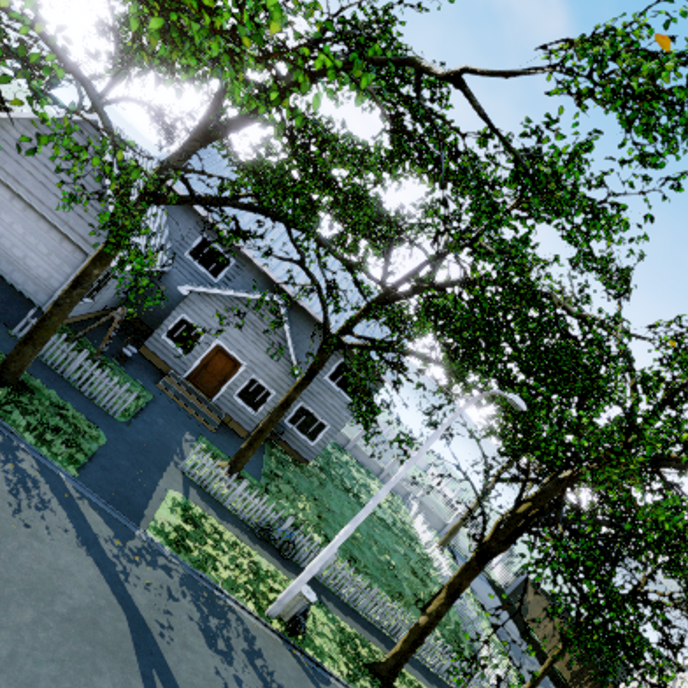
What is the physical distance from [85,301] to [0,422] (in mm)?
7770

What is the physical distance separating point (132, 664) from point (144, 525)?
4384 mm

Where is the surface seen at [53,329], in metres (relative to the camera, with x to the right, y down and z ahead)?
(-7.55, -0.38, 14.78)

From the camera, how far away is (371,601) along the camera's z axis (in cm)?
2107

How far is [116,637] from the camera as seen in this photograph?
421 inches

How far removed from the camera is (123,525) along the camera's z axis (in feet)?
45.5

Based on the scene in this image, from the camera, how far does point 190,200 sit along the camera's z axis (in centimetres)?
1302

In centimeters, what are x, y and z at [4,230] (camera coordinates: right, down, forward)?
(-1115, -371, 1872)

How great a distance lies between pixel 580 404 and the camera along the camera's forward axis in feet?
50.3

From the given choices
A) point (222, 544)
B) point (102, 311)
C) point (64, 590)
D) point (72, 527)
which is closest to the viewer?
point (64, 590)

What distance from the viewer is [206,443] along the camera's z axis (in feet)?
71.1

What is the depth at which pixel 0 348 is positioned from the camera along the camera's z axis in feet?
53.1

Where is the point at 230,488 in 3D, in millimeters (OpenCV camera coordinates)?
(-3724, 4785, 18585)

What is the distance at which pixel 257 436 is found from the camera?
66.7 ft

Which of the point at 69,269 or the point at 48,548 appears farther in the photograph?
the point at 69,269

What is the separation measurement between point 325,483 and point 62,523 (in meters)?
17.9

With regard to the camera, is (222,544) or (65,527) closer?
(65,527)

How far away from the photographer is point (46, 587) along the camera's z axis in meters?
10.5

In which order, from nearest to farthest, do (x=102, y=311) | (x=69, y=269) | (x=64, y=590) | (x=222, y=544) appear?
(x=64, y=590), (x=222, y=544), (x=69, y=269), (x=102, y=311)

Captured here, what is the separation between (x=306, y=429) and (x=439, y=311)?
15494 millimetres

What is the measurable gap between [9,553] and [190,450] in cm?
960

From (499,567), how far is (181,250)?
36.6 m
